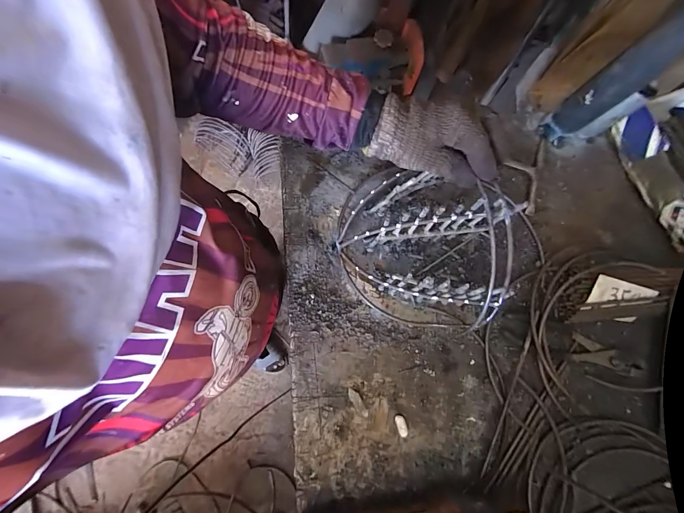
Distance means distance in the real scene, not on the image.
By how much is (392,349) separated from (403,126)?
0.275 metres

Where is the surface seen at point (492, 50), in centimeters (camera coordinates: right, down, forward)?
(44.1, -60.2, 90.6)

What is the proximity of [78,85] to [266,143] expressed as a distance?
1.254 m

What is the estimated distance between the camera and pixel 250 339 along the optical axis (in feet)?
1.063

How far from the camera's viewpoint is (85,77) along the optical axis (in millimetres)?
137

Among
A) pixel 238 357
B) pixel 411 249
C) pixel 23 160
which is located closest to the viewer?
pixel 23 160

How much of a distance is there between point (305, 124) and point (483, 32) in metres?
0.851

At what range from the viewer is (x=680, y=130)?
1.601 feet

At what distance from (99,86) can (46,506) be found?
5.101 ft

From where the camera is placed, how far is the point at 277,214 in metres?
1.382

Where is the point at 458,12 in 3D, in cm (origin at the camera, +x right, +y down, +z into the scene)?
(32.7, -68.5, 87.2)

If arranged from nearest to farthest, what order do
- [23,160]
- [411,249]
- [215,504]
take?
[23,160], [411,249], [215,504]

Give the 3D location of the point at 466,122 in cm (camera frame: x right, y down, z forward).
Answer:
(12.9, -14.0, 32.3)

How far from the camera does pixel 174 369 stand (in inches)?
10.20

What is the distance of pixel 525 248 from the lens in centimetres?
45.3

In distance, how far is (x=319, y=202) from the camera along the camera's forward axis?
439 millimetres

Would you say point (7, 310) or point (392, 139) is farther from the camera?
point (392, 139)

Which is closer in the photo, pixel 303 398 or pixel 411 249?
pixel 303 398

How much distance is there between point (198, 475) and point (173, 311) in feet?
4.048

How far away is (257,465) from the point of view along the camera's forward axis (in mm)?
1123

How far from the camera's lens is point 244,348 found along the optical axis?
317mm

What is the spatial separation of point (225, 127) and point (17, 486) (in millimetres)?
1329

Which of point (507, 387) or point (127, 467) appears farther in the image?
point (127, 467)
